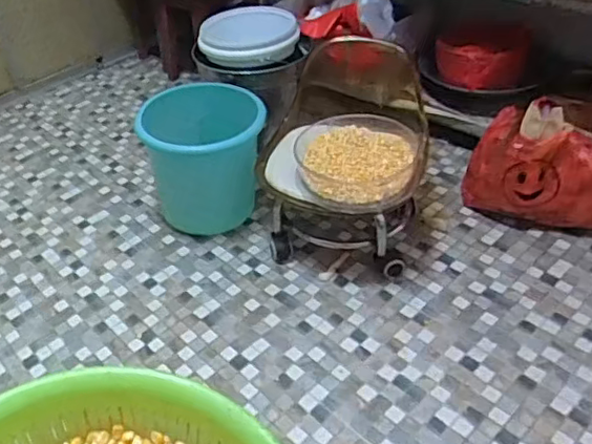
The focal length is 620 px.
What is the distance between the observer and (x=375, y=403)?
45.13 inches

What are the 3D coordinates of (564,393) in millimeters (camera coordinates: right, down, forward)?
(437, 277, 1151)

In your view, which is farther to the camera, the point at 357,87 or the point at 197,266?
the point at 357,87

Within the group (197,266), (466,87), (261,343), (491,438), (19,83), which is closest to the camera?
(491,438)

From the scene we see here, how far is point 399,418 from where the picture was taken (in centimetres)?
112.4

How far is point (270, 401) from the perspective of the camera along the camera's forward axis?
1151mm

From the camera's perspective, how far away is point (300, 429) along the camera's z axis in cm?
111.4

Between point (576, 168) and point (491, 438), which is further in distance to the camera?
point (576, 168)

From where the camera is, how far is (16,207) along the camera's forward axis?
1582mm

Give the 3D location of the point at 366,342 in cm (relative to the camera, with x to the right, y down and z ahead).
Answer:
(12.8, 22.6, 125.0)

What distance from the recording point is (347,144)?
1.30 metres

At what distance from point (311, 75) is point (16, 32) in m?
1.09

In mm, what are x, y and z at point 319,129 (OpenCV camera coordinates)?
(49, -208, 1376)

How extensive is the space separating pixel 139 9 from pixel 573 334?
1659 millimetres

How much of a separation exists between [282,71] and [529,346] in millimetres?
834

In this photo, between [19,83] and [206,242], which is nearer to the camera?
[206,242]

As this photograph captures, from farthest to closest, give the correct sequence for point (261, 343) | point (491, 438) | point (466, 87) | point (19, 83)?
1. point (19, 83)
2. point (466, 87)
3. point (261, 343)
4. point (491, 438)

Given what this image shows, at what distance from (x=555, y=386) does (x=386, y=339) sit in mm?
283

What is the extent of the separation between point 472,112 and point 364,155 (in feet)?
1.54

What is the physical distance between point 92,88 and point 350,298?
49.16 inches

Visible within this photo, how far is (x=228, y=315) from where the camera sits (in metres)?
1.30

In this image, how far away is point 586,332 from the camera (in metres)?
1.24

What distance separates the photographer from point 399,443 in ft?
3.57
